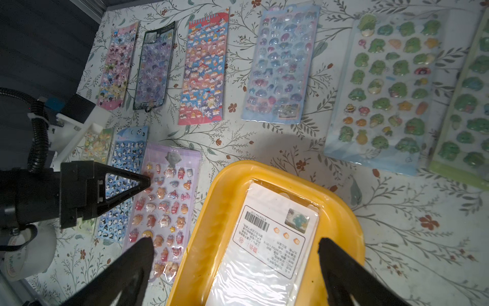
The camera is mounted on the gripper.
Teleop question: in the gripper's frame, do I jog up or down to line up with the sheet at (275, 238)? down
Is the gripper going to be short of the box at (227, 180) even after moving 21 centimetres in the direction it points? nope
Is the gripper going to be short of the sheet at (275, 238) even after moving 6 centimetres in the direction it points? yep
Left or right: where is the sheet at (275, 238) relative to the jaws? right
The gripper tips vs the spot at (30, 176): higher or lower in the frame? lower
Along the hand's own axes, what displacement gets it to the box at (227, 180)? left: 1.4 centimetres, down: 4.4 centimetres and forward: 12.0 centimetres
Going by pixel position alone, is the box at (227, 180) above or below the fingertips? above
